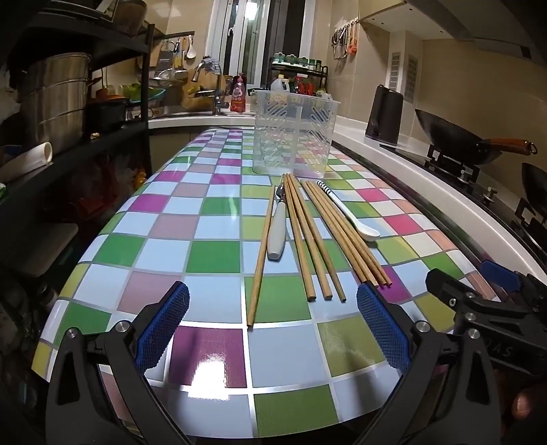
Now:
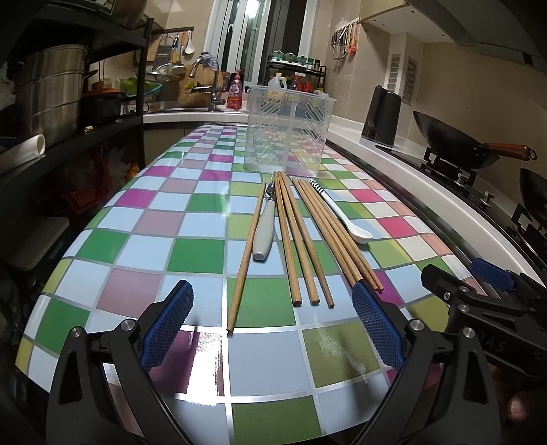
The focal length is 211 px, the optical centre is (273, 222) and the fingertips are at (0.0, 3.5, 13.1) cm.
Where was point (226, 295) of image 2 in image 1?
[244, 292]
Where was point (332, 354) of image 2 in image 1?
[345, 346]
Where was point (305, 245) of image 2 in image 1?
[316, 244]
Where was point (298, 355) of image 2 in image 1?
[314, 347]
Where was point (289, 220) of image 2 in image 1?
[300, 220]
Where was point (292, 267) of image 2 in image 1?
[305, 265]
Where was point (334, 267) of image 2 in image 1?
[344, 264]
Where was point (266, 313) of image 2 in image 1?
[283, 308]
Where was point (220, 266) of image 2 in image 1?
[237, 266]
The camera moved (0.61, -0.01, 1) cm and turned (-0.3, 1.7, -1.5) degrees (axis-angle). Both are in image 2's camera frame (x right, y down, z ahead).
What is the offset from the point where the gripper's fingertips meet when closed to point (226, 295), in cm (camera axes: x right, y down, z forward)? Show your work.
Same point in image 1: (244, 292)
Lens distortion: too large to triangulate
Estimated depth ≈ 14.5 cm
Right of the camera ≈ -3.5 cm
Down from the camera ≈ 5.3 cm
From the fingertips = (right, down, depth) - fingertips = (-3.5, 5.3, 14.5) - (0.0, 3.5, 13.1) = (-3.5, 1.8, 1.4) cm
Between the fingers? no
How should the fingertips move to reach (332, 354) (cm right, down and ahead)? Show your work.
Same point in image 1: (345, 346)
Lens distortion: too large to triangulate
Estimated depth ≈ 11.4 cm
Right of the camera ≈ 3.8 cm
Down from the camera ≈ 8.6 cm
From the fingertips = (right, down, depth) - fingertips = (3.8, 8.6, 11.4) - (0.0, 3.5, 13.1) = (3.8, 5.1, -1.7) cm
Between the fingers? no
